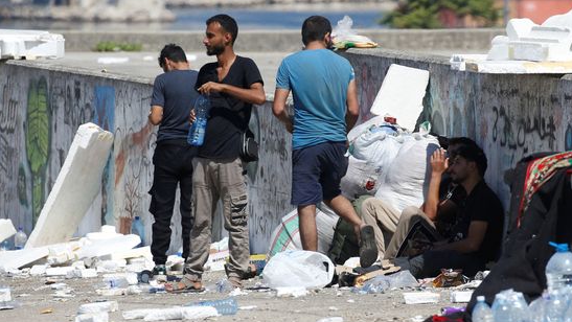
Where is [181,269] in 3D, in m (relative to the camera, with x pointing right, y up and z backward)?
(-0.79, -0.81, -22.94)

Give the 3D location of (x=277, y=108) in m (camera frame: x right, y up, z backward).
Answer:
(-0.05, 0.33, -18.85)

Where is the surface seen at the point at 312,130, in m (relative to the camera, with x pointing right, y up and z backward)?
(0.16, 0.19, -18.80)

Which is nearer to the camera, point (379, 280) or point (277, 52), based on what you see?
point (379, 280)

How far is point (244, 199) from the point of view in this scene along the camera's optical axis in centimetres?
1857

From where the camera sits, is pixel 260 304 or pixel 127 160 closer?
pixel 260 304

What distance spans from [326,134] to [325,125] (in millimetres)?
61

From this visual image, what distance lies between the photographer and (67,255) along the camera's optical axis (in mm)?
25015

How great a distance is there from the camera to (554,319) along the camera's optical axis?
1252cm

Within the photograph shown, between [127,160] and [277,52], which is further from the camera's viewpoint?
[277,52]

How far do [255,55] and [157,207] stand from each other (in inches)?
1032

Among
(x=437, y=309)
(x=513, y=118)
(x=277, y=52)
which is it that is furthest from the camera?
(x=277, y=52)

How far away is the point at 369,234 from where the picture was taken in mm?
18729

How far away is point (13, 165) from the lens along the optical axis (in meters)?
31.9

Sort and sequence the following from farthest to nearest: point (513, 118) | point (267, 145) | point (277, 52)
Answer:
point (277, 52), point (267, 145), point (513, 118)

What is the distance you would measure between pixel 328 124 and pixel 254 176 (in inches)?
219

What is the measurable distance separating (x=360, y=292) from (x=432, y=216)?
1436 mm

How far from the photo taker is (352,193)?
20.7 m

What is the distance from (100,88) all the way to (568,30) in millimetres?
9817

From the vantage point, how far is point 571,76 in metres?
17.8

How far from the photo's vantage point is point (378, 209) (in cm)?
1973

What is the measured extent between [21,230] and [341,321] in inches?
650

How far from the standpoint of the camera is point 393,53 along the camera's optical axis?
74.9 ft
